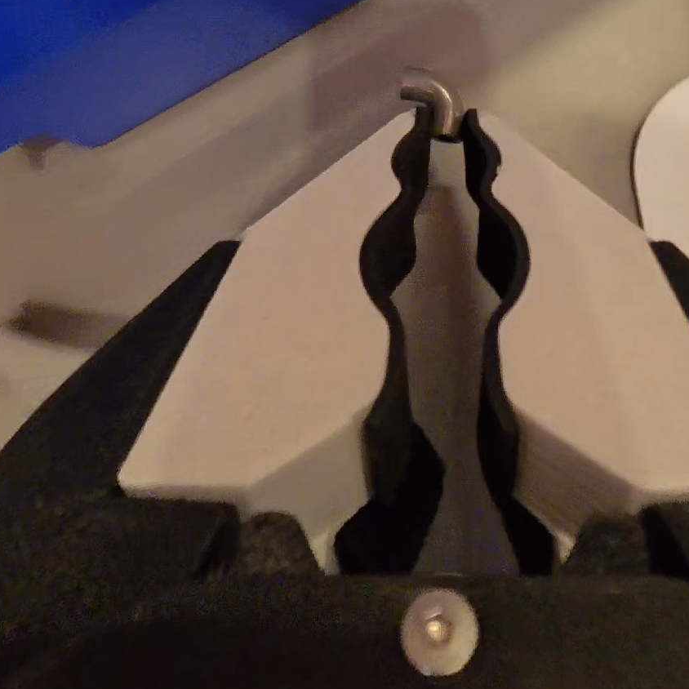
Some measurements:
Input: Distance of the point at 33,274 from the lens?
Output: 7.2 inches
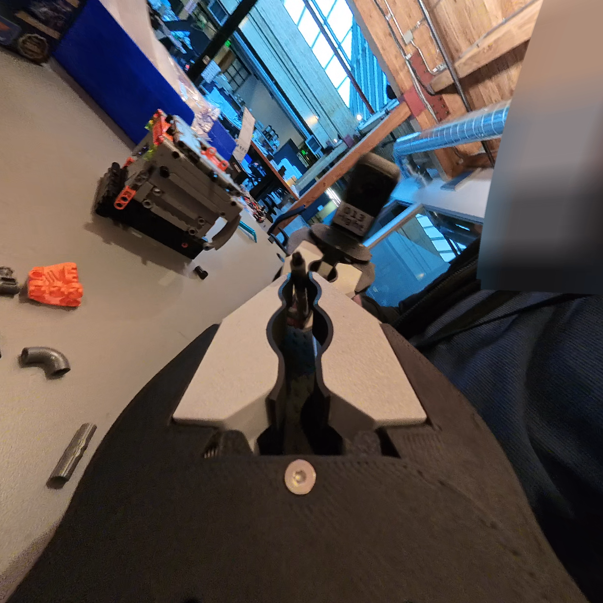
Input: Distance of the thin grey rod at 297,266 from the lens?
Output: 5.0 inches
